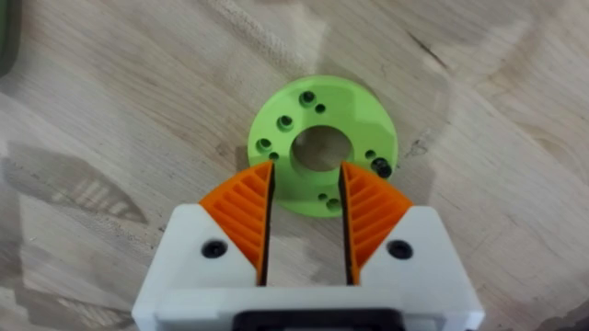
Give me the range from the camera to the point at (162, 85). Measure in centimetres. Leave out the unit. 20.8
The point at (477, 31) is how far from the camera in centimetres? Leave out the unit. 18.2
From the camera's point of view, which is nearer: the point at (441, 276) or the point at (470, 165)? point at (441, 276)
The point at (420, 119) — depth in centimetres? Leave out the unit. 20.3
